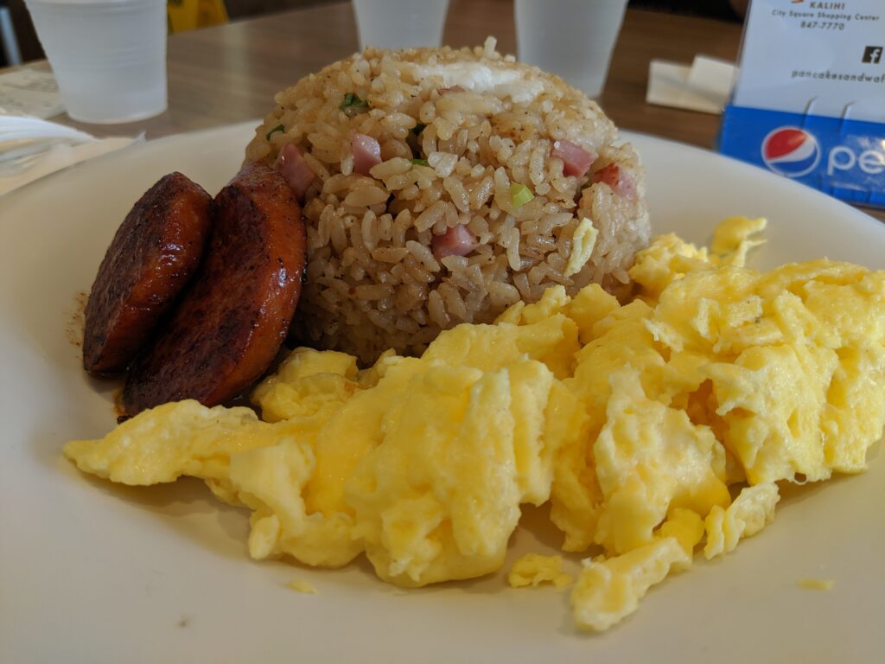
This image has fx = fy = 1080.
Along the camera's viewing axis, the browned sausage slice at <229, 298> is 29 centimeters out.
